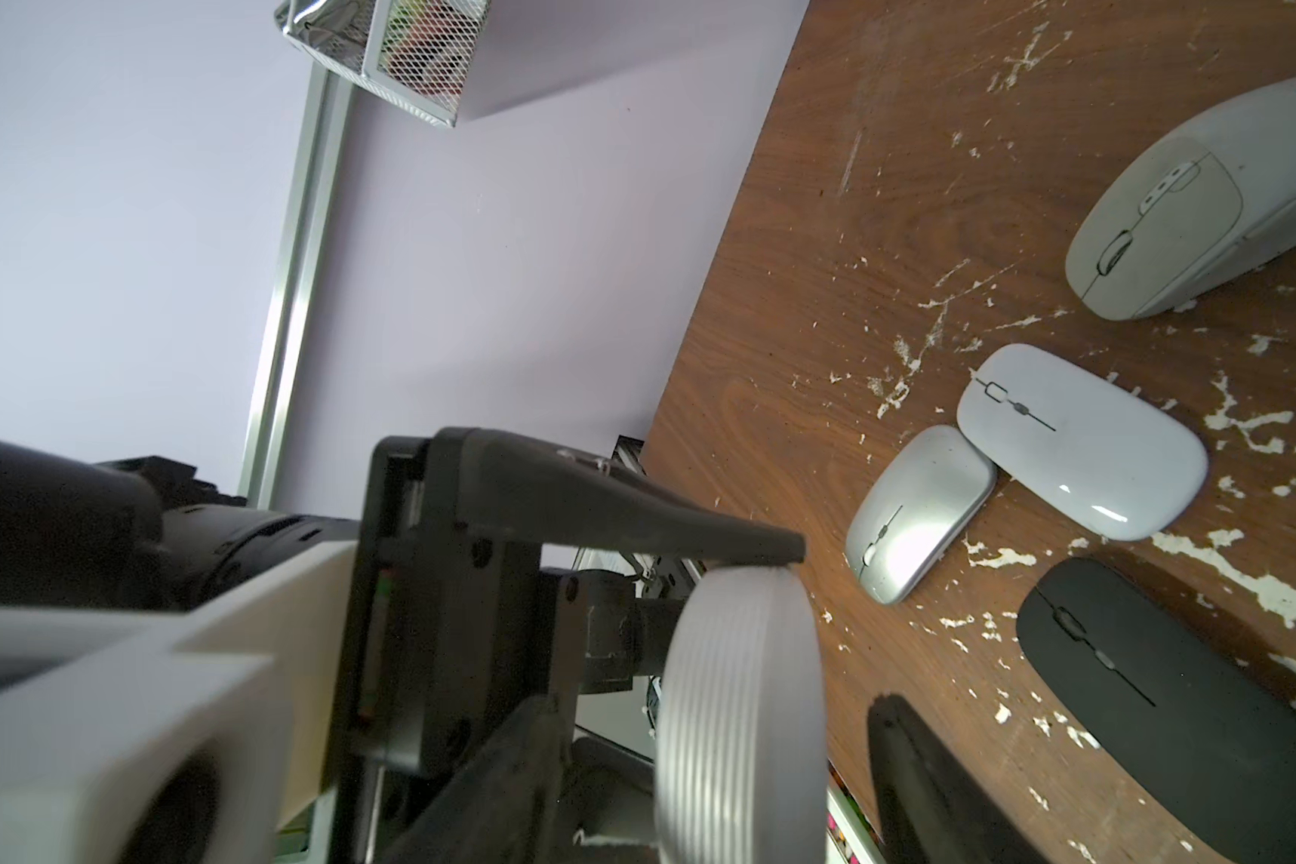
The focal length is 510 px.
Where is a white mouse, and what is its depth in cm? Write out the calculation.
Pixel: (1264, 167)
Endpoints: (1195, 117), (1271, 257)
Apparent span = √((1271 - 1195)² + (257 - 117)²) = 159 px
Actual span ≈ 6.3 cm
Distance from the camera = focal length · actual span / apparent span = 510 · 6.3 / 159 = 20.2 cm
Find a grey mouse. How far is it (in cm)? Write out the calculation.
Pixel: (932, 488)
Endpoints: (859, 580), (969, 443)
Apparent span = √((969 - 859)² + (580 - 443)²) = 176 px
Actual span ≈ 10.1 cm
Distance from the camera = focal length · actual span / apparent span = 510 · 10.1 / 176 = 29.3 cm
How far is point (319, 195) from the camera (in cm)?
46.0
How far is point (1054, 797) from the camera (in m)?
0.233
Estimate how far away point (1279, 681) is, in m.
0.186
